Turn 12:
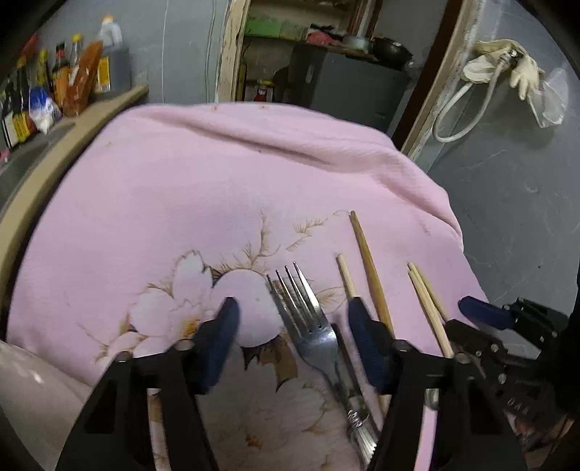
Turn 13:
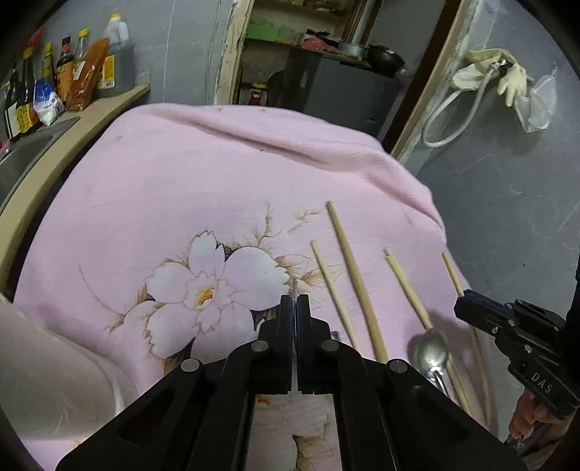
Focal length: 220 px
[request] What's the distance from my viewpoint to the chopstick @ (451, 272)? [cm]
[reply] 20 cm
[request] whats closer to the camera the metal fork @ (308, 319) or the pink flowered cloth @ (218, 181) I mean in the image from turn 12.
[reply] The metal fork
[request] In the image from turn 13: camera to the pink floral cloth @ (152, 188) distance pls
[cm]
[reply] 18 cm
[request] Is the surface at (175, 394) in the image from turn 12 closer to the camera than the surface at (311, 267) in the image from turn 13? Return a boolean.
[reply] True
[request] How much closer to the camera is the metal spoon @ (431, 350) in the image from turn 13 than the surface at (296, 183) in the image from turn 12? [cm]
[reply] 8 cm
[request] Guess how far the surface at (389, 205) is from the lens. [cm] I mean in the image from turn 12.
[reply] 22 cm
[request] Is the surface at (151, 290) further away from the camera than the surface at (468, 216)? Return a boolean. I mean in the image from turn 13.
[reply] False
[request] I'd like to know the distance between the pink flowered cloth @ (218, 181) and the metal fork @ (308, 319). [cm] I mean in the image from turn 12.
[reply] 14 cm
